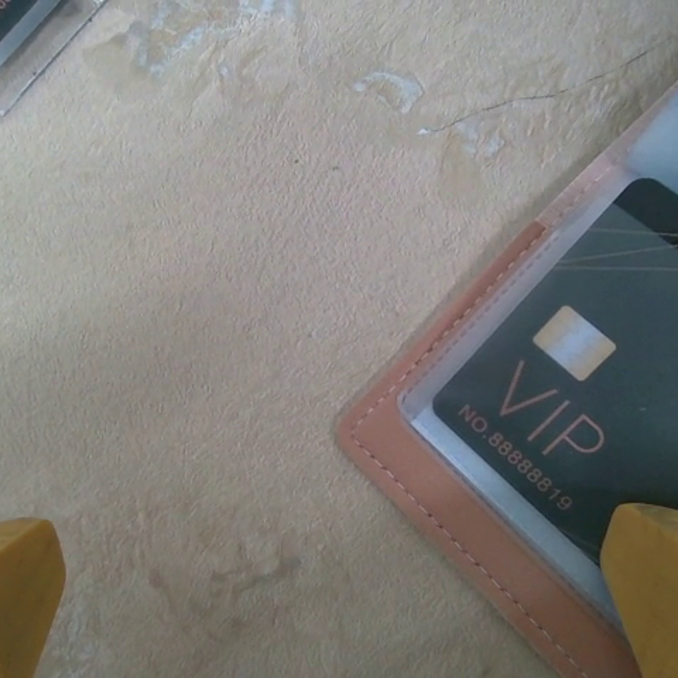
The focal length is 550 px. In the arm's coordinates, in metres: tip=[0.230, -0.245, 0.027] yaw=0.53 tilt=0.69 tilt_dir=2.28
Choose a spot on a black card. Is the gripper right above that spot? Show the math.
Black card: pixel (629, 382)
Spot straight below the gripper: (338, 527)
Gap right in the picture ≈ 0.052 m
Gap up in the picture ≈ 0.025 m
Picture right, in the arm's axes = (cos(yaw), sin(yaw)) = (cos(0.53), sin(0.53)) = (0.863, 0.506)
Picture up, in the arm's axes = (-sin(yaw), cos(yaw)) = (-0.506, 0.863)
Move = gap right * picture right + gap up * picture up = 0.052 * (0.863, 0.506) + 0.025 * (-0.506, 0.863) = (0.032, 0.048) m
Target = tip + move = (0.230, -0.245) + (0.032, 0.048) = (0.262, -0.197) m
Length of the move = sqrt(0.032^2 + 0.048^2) = 0.058 m
Lined up (within 0.02 m)? 0.058 >= 0.02, so no
